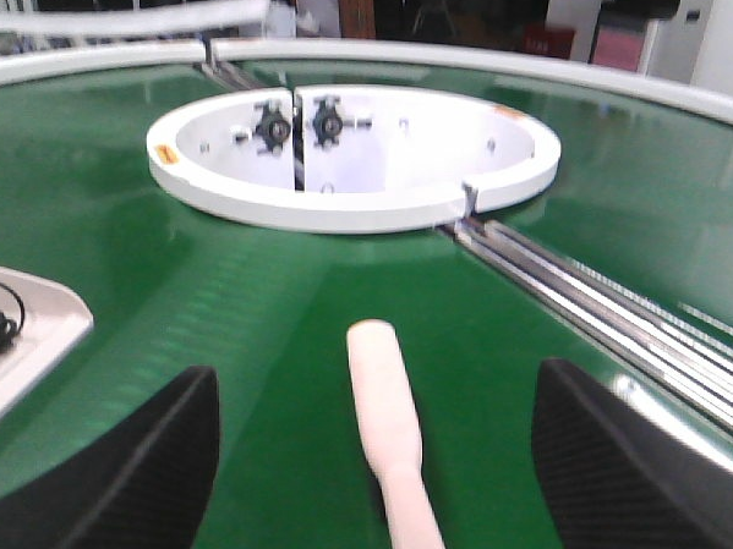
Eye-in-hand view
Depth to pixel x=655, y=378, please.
520 mm from the camera.

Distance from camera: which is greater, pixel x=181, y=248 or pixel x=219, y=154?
Pixel x=219, y=154 is further away.

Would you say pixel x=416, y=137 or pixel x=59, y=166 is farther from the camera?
I think pixel x=416, y=137.

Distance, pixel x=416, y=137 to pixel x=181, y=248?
Looks like 670 mm.

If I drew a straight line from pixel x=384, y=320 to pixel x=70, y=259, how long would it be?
That's roughly 343 mm.

